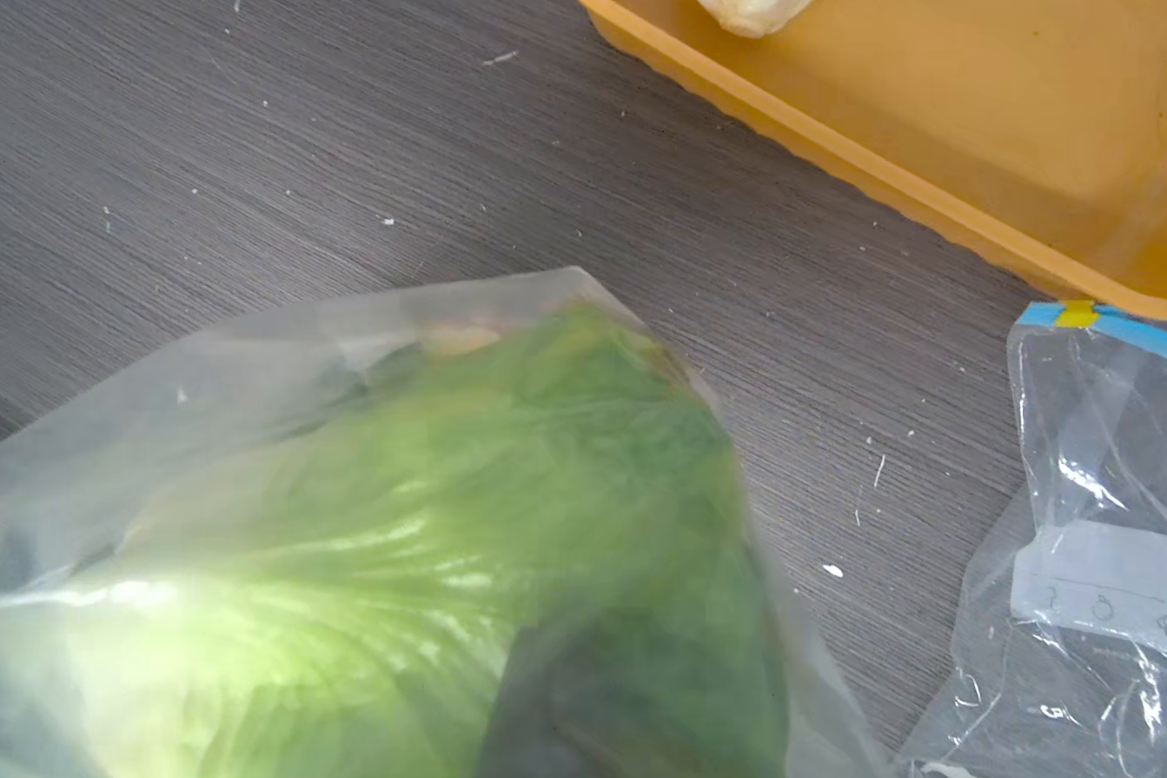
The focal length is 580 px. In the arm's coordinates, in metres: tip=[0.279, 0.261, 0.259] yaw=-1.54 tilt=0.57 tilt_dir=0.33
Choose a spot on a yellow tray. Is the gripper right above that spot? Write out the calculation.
Yellow tray: at (1107, 57)
Where the gripper would land: (644, 457)
Offset right in the picture ≈ 0.231 m
Offset up in the picture ≈ 0.194 m
Picture right, in the arm's axes = (cos(yaw), sin(yaw)) = (cos(-1.54), sin(-1.54)) = (0.031, -1.000)
Picture up, in the arm's axes = (-sin(yaw), cos(yaw)) = (1.000, 0.031)
Move = offset right × picture right + offset up × picture up = 0.231 × (0.031, -1.000) + 0.194 × (1.000, 0.031) = (0.201, -0.225) m
Target = tip + move = (0.279, 0.261) + (0.201, -0.225) = (0.480, 0.036) m
Distance to move = √(0.201² + (-0.225)²) = 0.302 m
Lined up (within 0.02 m)? 0.302 ≥ 0.02, so no
